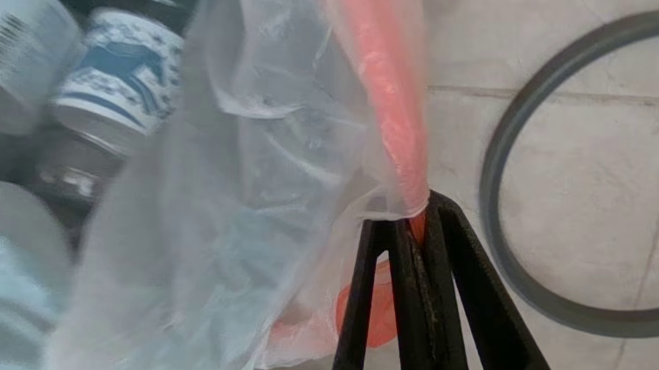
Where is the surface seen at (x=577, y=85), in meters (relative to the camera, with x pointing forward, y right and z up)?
(0.387, 0.172, 0.069)

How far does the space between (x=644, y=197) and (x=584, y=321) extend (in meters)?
0.12

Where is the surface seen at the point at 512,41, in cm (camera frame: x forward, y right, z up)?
(38.2, 12.4, 9.7)

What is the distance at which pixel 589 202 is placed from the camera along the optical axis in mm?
423

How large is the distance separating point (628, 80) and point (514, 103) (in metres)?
0.08

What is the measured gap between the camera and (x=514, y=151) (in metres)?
0.42

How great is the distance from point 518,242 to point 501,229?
1.8cm

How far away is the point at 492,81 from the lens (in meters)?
0.40

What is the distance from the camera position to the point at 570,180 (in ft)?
1.37

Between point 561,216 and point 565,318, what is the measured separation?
93 mm

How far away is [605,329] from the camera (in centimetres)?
45.7

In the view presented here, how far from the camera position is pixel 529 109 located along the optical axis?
15.57 inches

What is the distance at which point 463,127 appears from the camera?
0.41m

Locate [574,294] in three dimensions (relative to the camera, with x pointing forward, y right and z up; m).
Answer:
(0.458, 0.206, -0.092)

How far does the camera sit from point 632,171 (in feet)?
1.33

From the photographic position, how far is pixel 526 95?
0.39m
